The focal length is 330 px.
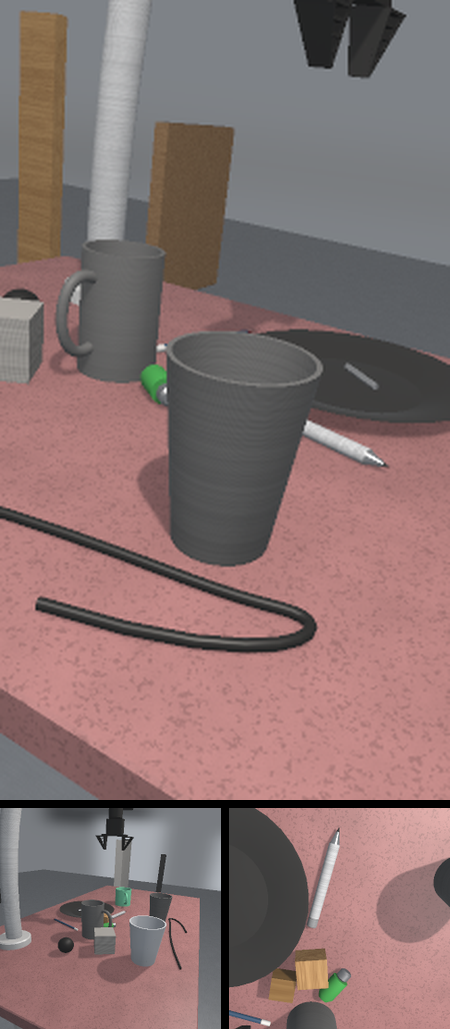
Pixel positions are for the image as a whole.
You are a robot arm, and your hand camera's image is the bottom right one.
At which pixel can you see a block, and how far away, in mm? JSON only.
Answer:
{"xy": [282, 985], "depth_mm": 412}

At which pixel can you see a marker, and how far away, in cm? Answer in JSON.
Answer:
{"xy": [323, 880], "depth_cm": 40.0}

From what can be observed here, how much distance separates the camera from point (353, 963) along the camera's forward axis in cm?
44.8

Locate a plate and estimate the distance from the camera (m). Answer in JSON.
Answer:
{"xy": [236, 900], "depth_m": 0.404}

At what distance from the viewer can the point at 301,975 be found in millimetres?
403

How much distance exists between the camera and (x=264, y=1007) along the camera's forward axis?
45.3 cm

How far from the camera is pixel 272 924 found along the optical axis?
41.3cm

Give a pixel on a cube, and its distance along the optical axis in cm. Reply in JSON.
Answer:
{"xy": [311, 969], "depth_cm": 40.2}

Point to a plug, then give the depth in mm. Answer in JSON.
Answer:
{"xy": [335, 985], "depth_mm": 429}

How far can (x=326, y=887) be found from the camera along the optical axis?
40.5 centimetres

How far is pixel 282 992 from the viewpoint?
1.360 ft
